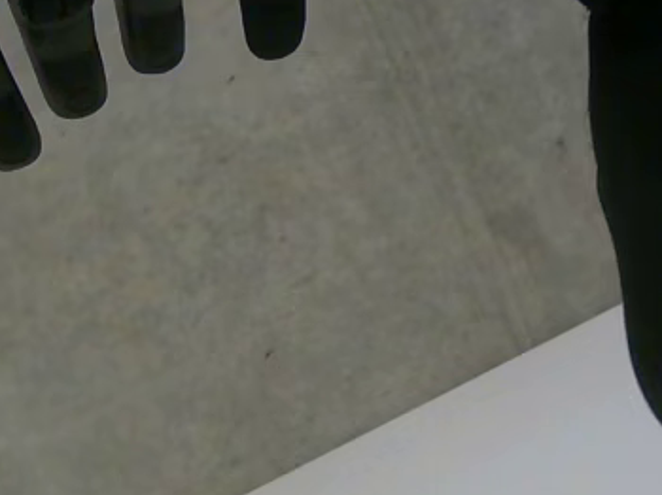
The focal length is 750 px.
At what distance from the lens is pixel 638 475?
0.373m

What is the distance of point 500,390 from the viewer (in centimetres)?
58.9

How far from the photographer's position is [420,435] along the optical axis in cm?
56.7

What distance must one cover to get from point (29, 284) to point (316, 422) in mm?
263

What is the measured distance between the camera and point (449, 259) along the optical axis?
0.644 meters

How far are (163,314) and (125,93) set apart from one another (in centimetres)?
18.0

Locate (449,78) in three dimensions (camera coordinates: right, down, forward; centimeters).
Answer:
(9.8, -14.0, 64.6)

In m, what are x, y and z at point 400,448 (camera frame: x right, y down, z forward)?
(0.053, 0.154, 0.558)

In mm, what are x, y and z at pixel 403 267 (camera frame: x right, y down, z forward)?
(61, 18, 637)

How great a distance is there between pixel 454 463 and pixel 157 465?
257 mm

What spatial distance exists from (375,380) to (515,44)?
0.309 metres

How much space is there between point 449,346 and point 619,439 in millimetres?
231

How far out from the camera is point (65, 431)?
0.589 metres

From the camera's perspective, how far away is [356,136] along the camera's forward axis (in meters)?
0.632

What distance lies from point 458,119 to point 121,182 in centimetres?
28.5

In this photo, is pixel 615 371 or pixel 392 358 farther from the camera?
pixel 392 358

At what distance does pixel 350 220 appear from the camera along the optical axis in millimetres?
631

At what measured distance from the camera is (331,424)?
625 millimetres

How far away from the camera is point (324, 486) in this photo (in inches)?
21.68

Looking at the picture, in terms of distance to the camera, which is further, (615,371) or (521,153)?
(521,153)
